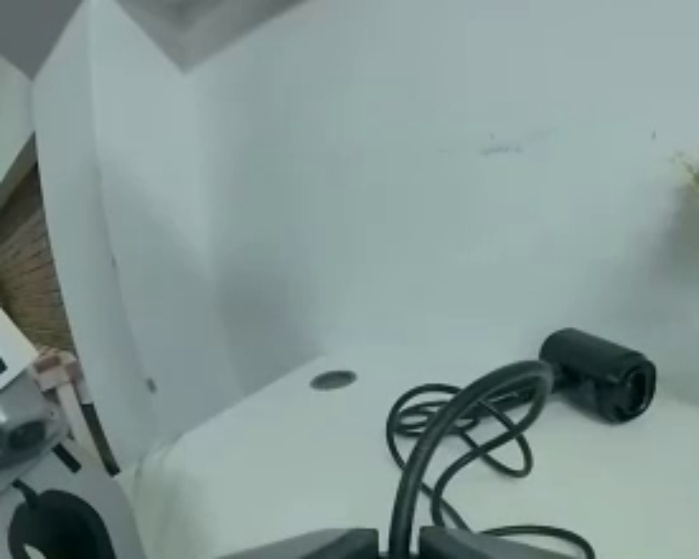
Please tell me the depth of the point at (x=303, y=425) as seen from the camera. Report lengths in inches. 17in
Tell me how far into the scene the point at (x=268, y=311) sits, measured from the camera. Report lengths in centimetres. 74cm
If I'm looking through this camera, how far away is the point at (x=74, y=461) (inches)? 7in
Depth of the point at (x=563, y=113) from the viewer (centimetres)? 41cm
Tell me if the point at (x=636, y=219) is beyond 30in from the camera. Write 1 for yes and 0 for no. 0
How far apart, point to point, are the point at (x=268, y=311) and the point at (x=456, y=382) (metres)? 0.40m
